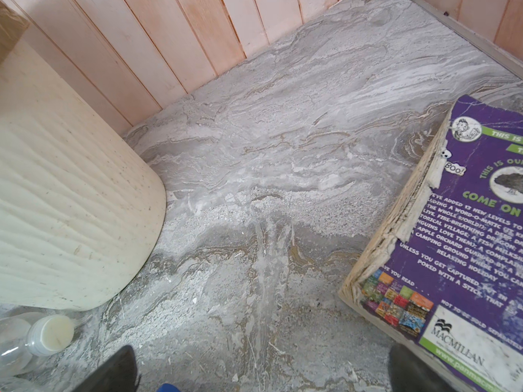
(1) Would you be wrong to say the white-capped bottle near (1, 350) is in neither the centre nor the right of the picture?
[A] no
[B] yes
Solution: [A]
(2) With columns numbered from the left edge, is the column shift that would bring the white-capped bottle near (1, 350) to the centre positive or negative?
[A] negative
[B] positive
Solution: [B]
